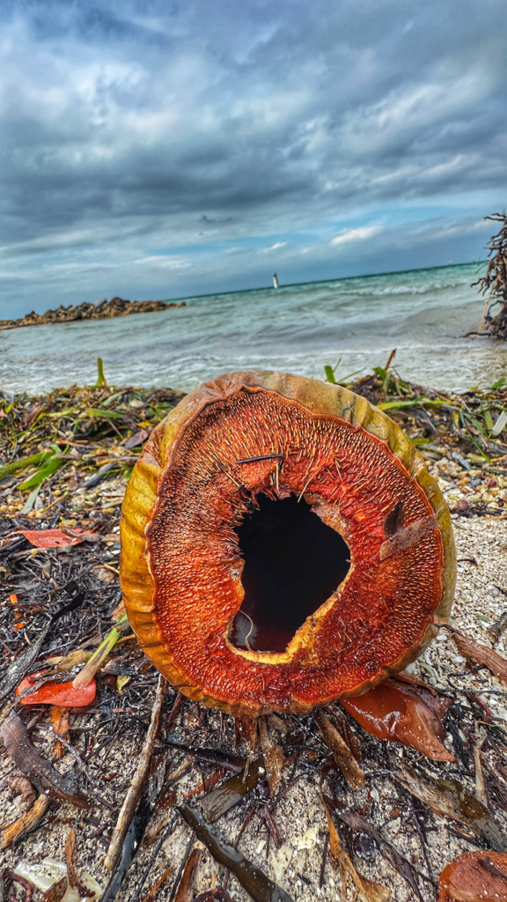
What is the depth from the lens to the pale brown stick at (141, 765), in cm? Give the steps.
Opposite edges: (166, 681), (108, 870)
True size parallel to the image plane ≈ 8.8 cm
Size in pixels = √((166 - 108)² + (870 - 681)²) = 198 px
Focal length ≈ 400 px
Depth = focal length · true size / size in pixels = 400 · 8.8 / 198 = 17.8 cm
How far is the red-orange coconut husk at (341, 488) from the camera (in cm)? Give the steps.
Opposite edges: (288, 374), (288, 712)
True size parallel to the image plane ≈ 13.1 cm
Size in pixels = 712 - 374 = 338 px
Depth = focal length · true size / size in pixels = 400 · 13.1 / 338 = 15.5 cm
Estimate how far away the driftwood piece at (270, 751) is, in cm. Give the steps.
Opposite edges: (262, 716), (277, 790)
True size parallel to the image plane ≈ 3.6 cm
Size in pixels = √((277 - 262)² + (790 - 716)²) = 76 px
Depth = focal length · true size / size in pixels = 400 · 3.6 / 76 = 18.9 cm
